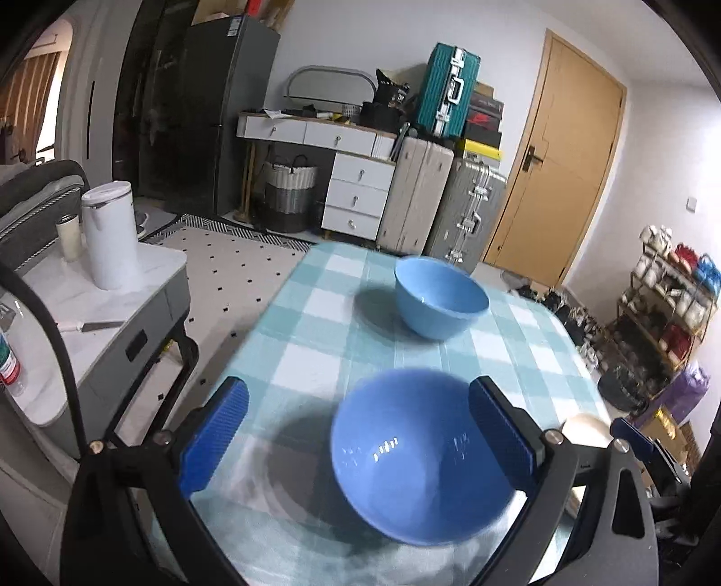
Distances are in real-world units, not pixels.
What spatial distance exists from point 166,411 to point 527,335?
0.93m

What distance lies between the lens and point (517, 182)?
167.8 centimetres

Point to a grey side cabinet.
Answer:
[113, 316]

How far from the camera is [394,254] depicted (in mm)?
1641

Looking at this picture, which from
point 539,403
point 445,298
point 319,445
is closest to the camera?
point 319,445

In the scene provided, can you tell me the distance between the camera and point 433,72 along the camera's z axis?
42.08 inches

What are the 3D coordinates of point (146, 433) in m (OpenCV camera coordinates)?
(-0.567, 0.360, 0.512)

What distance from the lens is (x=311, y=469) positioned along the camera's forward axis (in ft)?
0.75

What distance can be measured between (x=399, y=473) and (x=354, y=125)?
60.01 inches

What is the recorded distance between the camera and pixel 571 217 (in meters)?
1.70

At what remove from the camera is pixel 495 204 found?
1.37m

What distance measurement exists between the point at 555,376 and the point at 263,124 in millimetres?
1704

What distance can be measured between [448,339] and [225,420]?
0.38 m

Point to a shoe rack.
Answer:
(667, 298)

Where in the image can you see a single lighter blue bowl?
[440,303]

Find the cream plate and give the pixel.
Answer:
(584, 426)

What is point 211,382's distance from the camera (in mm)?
722

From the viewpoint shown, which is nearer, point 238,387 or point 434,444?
point 238,387

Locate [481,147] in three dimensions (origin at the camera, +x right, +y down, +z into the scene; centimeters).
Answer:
(71.2, -87.5, 130.9)

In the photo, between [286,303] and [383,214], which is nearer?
[286,303]

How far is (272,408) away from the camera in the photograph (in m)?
0.27

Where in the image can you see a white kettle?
(111,241)
